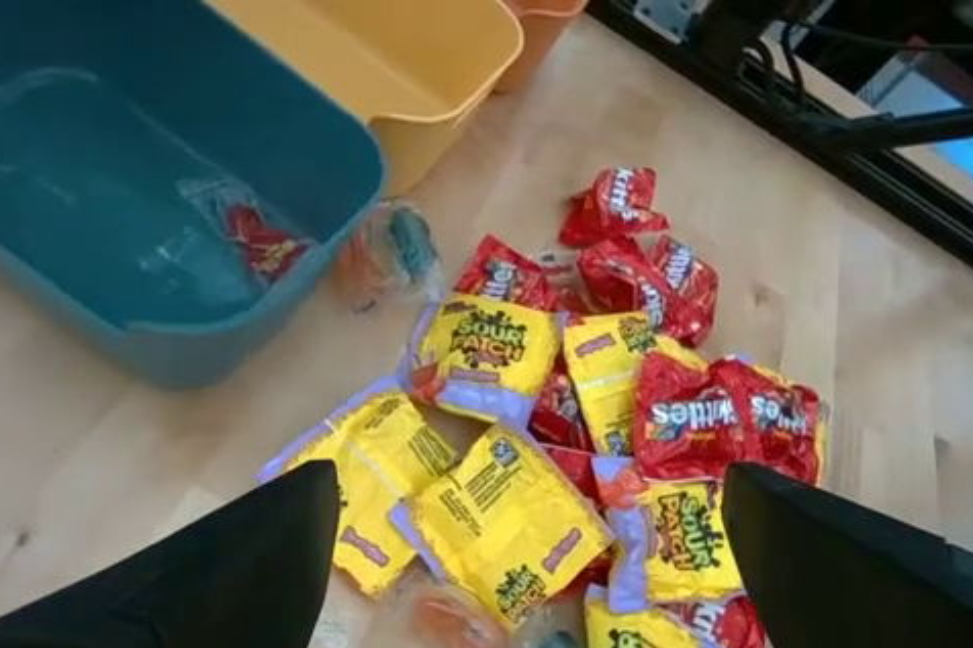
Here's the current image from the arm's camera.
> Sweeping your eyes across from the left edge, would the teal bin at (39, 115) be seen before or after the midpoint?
Before
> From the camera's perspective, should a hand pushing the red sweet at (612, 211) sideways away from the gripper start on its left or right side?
Left
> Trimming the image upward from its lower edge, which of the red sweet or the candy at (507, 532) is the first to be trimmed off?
The candy
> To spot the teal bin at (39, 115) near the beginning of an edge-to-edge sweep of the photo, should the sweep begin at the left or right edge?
Left
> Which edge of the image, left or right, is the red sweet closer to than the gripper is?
Right
